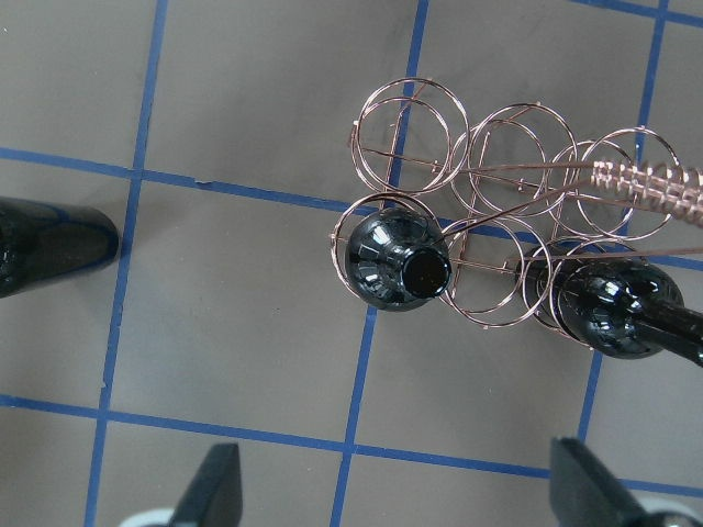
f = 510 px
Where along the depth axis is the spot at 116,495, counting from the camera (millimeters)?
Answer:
506 millimeters
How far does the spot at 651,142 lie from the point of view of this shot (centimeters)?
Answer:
50.9 centimeters
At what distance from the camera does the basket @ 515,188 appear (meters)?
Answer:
0.506 meters
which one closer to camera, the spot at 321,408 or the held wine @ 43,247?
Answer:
The held wine @ 43,247
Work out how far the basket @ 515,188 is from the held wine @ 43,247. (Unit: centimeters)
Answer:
41.2 centimeters
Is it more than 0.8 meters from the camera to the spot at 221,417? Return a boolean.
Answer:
False
